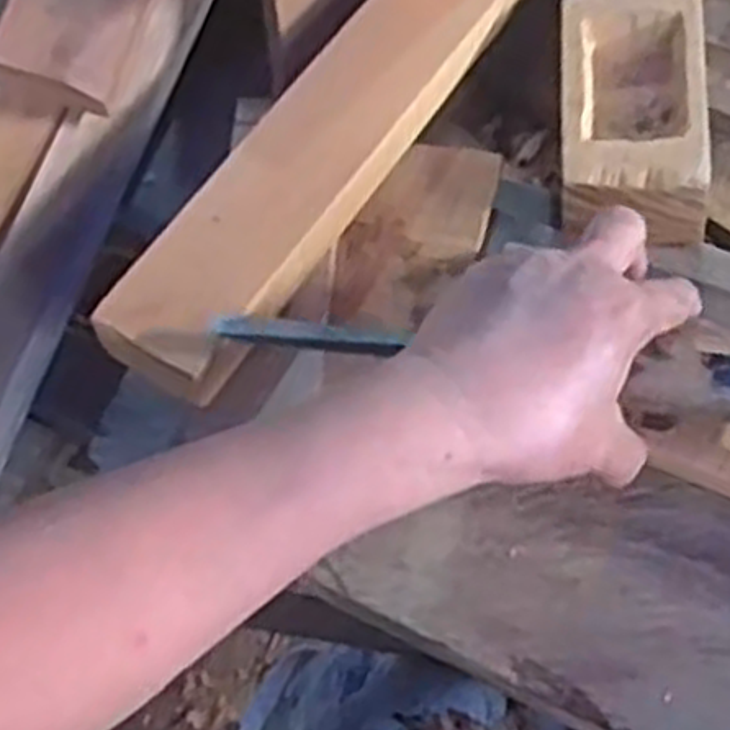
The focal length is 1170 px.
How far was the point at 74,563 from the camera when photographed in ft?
1.13

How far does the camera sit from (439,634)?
0.48m

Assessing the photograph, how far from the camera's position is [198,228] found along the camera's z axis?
479 millimetres

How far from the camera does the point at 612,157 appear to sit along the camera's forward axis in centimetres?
49.6

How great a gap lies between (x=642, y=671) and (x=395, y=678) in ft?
0.54

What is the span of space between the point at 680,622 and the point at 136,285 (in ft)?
0.82

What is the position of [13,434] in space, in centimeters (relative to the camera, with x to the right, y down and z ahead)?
(-14.9, 2.9, 53.9)

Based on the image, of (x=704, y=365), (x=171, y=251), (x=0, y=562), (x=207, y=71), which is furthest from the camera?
(x=207, y=71)

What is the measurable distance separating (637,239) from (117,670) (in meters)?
0.23

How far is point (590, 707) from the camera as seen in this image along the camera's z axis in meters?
0.46

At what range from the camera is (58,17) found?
20.67 inches

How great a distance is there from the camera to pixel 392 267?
514 mm

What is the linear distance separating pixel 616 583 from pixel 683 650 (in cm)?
3.7

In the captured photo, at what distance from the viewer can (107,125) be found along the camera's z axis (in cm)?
55.2

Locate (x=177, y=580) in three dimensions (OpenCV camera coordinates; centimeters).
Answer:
(-5.2, 6.0, 35.0)

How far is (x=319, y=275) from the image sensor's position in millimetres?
504

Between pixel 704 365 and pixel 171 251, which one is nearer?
pixel 704 365

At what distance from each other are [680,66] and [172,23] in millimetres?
245

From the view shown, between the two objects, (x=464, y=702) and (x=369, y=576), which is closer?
(x=369, y=576)

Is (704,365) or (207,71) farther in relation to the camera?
(207,71)

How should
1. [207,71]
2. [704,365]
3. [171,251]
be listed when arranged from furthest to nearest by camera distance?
[207,71]
[171,251]
[704,365]

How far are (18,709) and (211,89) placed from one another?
344mm

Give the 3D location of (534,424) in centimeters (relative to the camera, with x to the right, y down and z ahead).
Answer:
(5.7, 2.0, 39.2)
